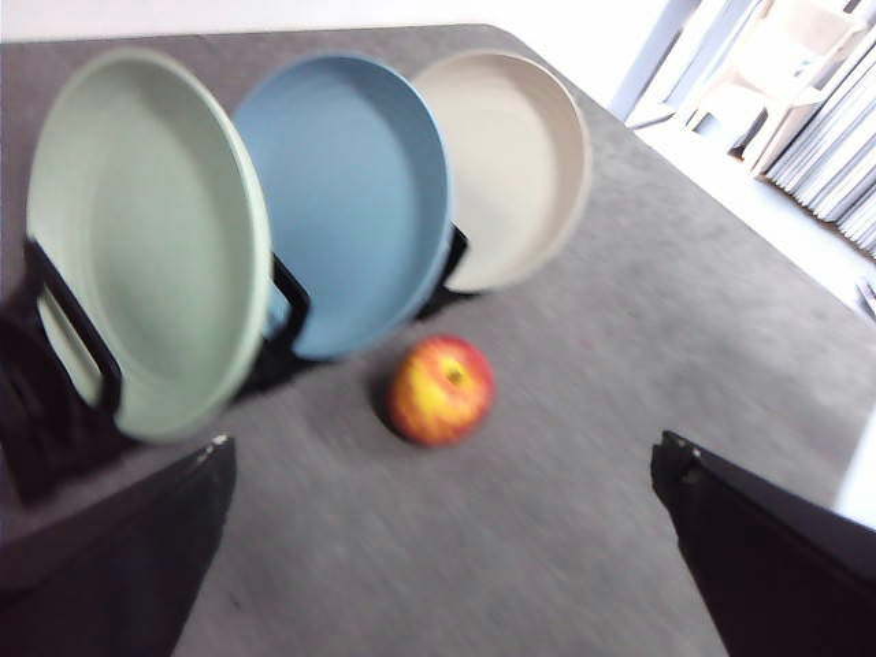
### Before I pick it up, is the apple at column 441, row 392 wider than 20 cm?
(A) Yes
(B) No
B

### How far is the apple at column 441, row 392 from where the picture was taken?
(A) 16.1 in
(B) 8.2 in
A

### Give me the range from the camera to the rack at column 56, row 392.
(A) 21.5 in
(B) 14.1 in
B

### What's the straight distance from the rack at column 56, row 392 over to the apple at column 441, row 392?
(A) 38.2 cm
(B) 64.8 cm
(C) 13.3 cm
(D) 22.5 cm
D

